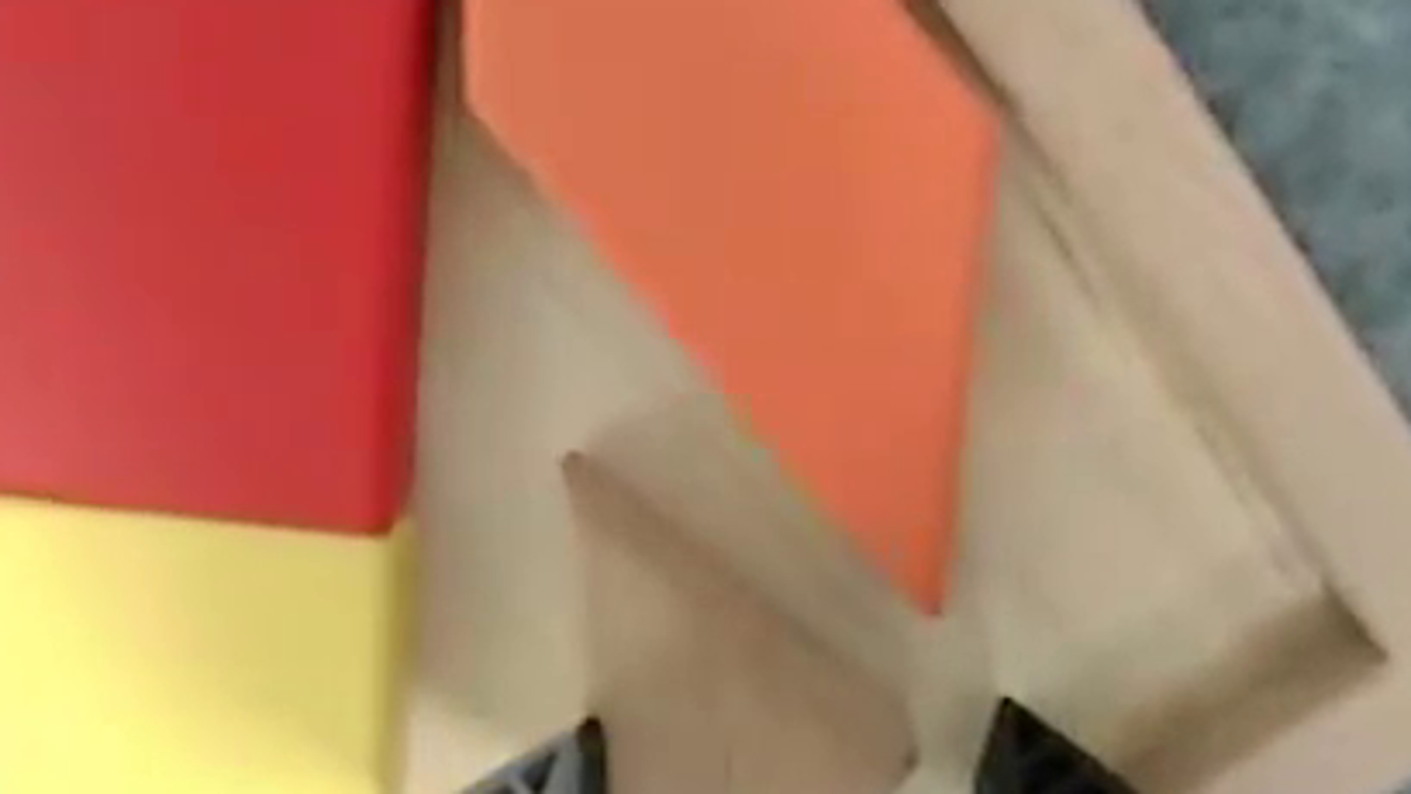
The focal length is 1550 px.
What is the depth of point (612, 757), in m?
0.127
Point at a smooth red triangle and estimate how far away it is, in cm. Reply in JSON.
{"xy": [56, 215], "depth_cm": 10.7}
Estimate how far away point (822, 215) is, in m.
0.106
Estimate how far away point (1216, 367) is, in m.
0.112
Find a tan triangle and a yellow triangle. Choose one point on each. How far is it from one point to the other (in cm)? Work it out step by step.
Tan triangle: pixel (760, 747), depth ≈ 12.7 cm
Yellow triangle: pixel (101, 733), depth ≈ 12.1 cm
Offset in the image plane ≈ 5.1 cm
Depth offset = 12.7 − 12.1 = 0.6 cm
Straight-line distance = √(offset in the image plane² + depth offset²) = √(5.1² + 0.6²) = 5.1 cm
